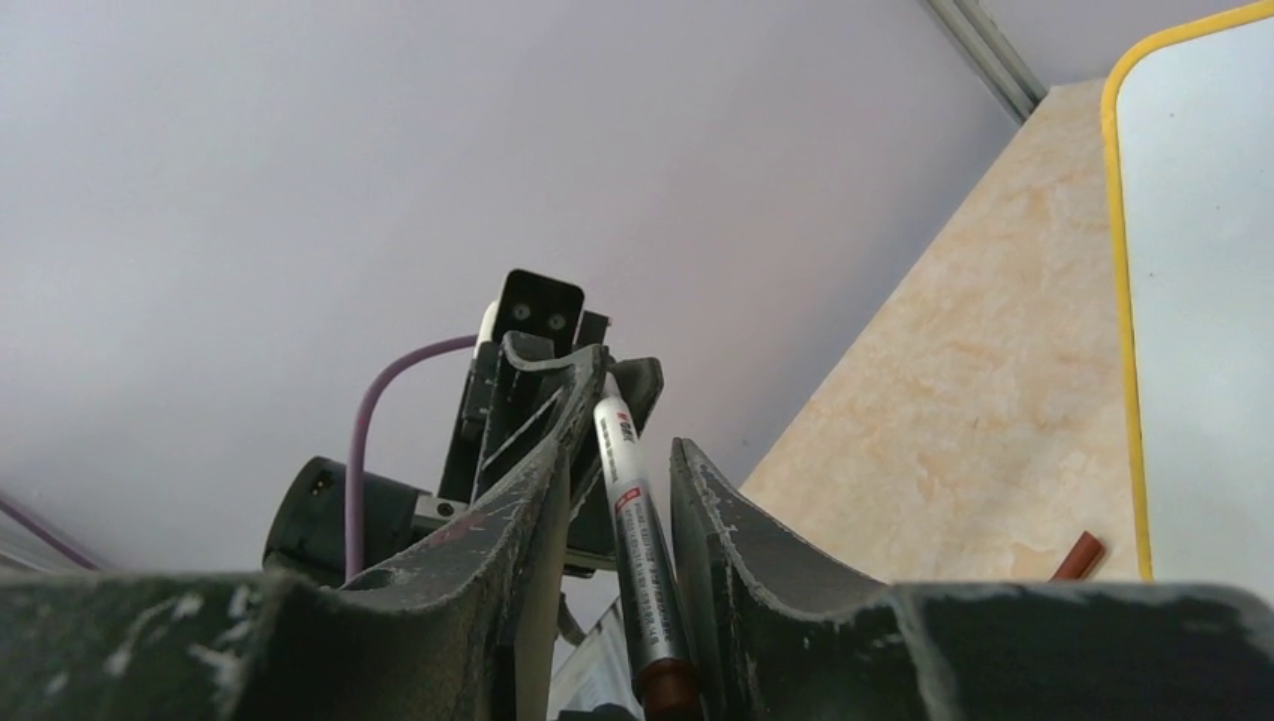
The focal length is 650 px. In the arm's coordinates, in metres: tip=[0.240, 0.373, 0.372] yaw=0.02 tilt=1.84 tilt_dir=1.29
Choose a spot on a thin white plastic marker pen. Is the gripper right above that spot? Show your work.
Thin white plastic marker pen: at (666, 676)
Where the gripper would land: (625, 458)
Offset right in the image ≈ 0.006 m
Offset up in the image ≈ -0.059 m
Image right, in the arm's axes = (cos(yaw), sin(yaw)) = (cos(0.02), sin(0.02)) = (1.000, 0.020)
Image up, in the arm's axes = (-sin(yaw), cos(yaw)) = (-0.020, 1.000)
Move = offset right · image right + offset up · image up = 0.006 · (1.000, 0.020) + (-0.059) · (-0.020, 1.000) = (0.007, -0.059) m
Target = tip + move = (0.240, 0.373) + (0.007, -0.059) = (0.247, 0.314) m
Distance to move = √(0.007² + (-0.059)²) = 0.059 m
Lined up (within 0.02 m)? 0.059 ≥ 0.02, so no
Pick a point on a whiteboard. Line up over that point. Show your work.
Whiteboard: at (1187, 111)
Where the gripper would land: (625, 458)
Offset right in the image ≈ 0.193 m
Offset up in the image ≈ 0.137 m
Image right, in the arm's axes = (cos(yaw), sin(yaw)) = (cos(0.02), sin(0.02)) = (1.000, 0.020)
Image up, in the arm's axes = (-sin(yaw), cos(yaw)) = (-0.020, 1.000)
Move = offset right · image right + offset up · image up = 0.193 · (1.000, 0.020) + 0.137 · (-0.020, 1.000) = (0.190, 0.141) m
Target = tip + move = (0.240, 0.373) + (0.190, 0.141) = (0.430, 0.514) m
Distance to move = √(0.190² + 0.141²) = 0.237 m
Lined up before the move (within 0.02 m)? 0.237 ≥ 0.02, so no
